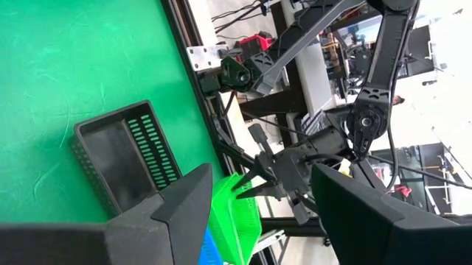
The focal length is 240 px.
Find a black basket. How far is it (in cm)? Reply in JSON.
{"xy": [120, 146], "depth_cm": 33.5}
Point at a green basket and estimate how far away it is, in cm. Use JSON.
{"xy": [234, 244], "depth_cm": 43.9}
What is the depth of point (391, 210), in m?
0.06
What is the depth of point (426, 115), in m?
3.53
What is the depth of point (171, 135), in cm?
43.1
